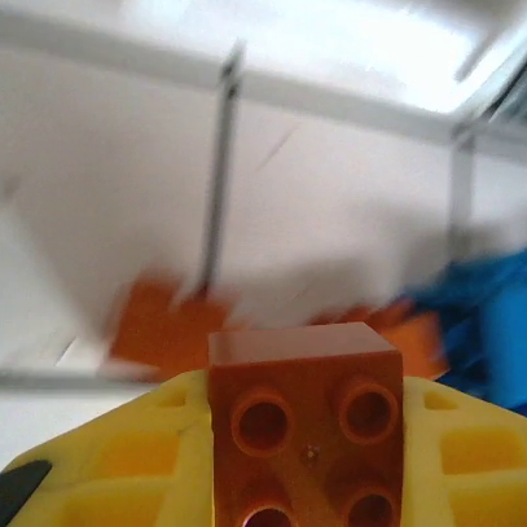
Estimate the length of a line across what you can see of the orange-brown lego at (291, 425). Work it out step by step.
Physical size ≈ 2.6 cm
Endpoints: (213, 425), (402, 425)
Size in the image = 402 − 213 = 189 px
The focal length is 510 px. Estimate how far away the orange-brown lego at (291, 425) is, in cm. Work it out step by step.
Distance from the camera = focal length × physical size ÷ size in the image = 510 × 2.6 ÷ 189 = 7.0 cm
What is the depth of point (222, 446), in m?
0.07
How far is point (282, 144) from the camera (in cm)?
17.7
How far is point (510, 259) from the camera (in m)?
0.19
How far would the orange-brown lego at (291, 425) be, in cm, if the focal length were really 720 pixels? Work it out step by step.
Distance from the camera = focal length × physical size ÷ size in the image = 720 × 2.6 ÷ 189 = 9.9 cm
